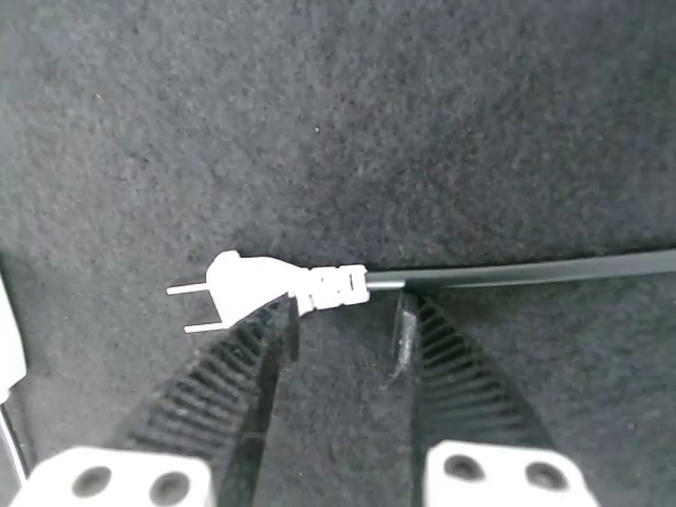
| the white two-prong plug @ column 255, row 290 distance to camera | 0.154 m |
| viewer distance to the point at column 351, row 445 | 0.170 m |
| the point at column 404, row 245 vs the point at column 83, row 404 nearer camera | The point at column 404, row 245 |
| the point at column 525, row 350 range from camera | 0.140 m |
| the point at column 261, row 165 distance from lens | 0.141 m |
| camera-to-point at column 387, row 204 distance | 0.136 m |
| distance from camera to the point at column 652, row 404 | 0.137 m |
